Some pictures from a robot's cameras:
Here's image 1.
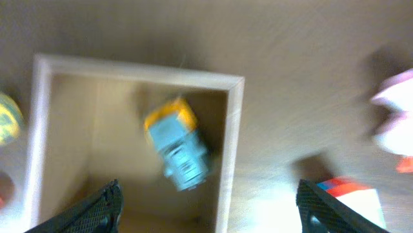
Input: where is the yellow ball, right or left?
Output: left
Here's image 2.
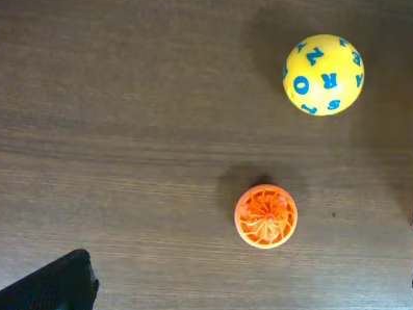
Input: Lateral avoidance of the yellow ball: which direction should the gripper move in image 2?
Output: left
